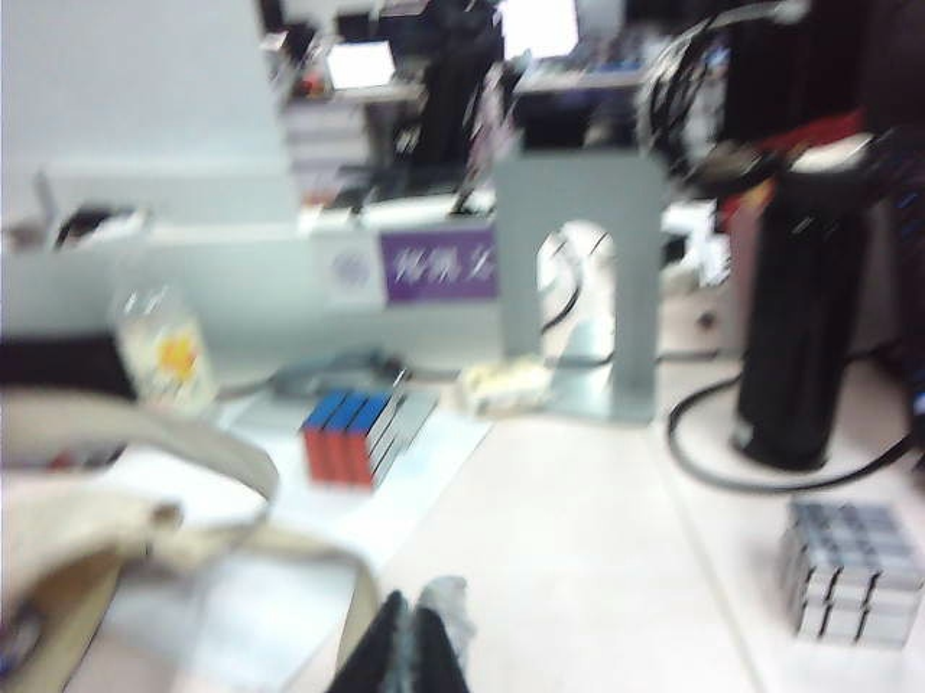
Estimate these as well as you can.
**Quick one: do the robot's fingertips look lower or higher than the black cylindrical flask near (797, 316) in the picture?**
lower

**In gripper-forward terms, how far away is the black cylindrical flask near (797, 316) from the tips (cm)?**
roughly 35.3 centimeters

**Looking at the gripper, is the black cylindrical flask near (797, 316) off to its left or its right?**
right

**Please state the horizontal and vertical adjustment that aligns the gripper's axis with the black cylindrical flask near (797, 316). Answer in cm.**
right by 23.3 centimeters; down by 14.7 centimeters

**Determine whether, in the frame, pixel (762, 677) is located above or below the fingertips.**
below

